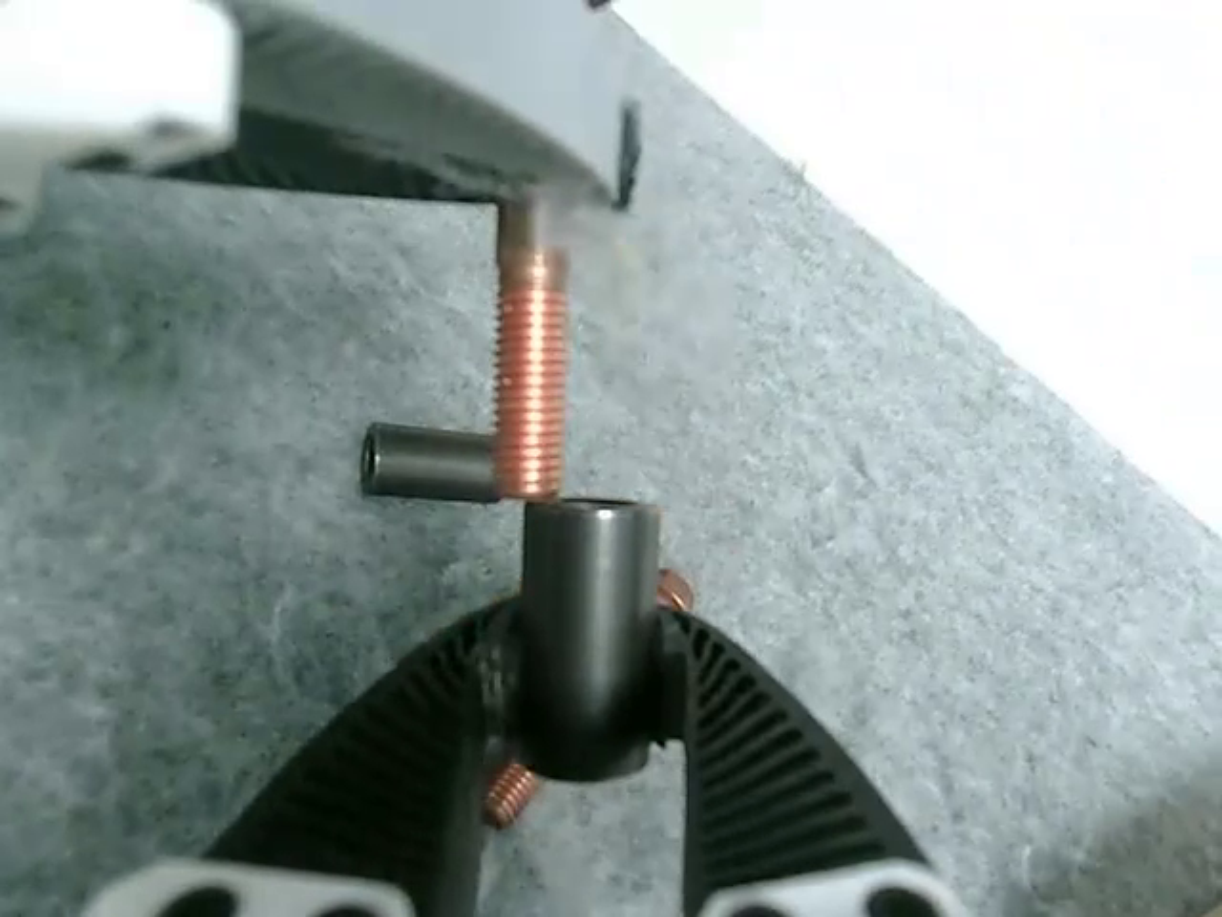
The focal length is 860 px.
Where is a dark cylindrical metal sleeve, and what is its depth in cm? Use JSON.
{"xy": [587, 612], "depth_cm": 10.9}
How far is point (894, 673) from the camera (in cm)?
24.2
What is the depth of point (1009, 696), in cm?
25.7
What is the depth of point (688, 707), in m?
0.103
